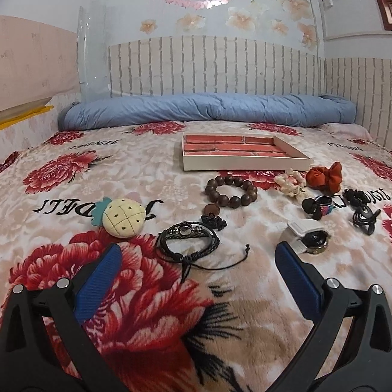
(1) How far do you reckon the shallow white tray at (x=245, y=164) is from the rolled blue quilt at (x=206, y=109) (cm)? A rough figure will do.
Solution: Estimated: 65 cm.
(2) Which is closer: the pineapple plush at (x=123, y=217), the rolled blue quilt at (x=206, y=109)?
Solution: the pineapple plush
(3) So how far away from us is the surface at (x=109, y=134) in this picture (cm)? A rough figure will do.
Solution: Around 78 cm.
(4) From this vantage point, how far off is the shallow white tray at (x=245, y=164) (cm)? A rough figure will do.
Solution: Close to 41 cm.
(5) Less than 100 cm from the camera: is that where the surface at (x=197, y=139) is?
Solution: Yes
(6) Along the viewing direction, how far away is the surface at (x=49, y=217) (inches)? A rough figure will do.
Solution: I'd say 10 in.
